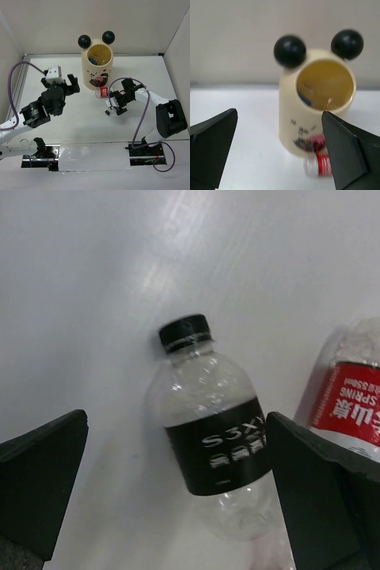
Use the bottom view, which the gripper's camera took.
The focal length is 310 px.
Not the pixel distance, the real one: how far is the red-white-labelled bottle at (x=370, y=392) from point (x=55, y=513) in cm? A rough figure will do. Somewhere around 19 centimeters.
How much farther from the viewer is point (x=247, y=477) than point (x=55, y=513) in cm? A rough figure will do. It's 6 centimeters deeper.
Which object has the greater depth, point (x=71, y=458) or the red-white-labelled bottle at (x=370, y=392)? I think the red-white-labelled bottle at (x=370, y=392).
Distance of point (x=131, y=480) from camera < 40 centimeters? Yes.
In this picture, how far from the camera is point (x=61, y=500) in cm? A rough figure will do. That's 12 centimeters.
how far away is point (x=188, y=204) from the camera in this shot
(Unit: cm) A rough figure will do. Roughly 21 centimeters.
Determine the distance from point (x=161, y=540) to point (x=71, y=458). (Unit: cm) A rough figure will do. approx 14 centimeters
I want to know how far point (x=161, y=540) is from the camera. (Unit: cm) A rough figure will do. Point (x=161, y=540) sits about 23 centimeters away.
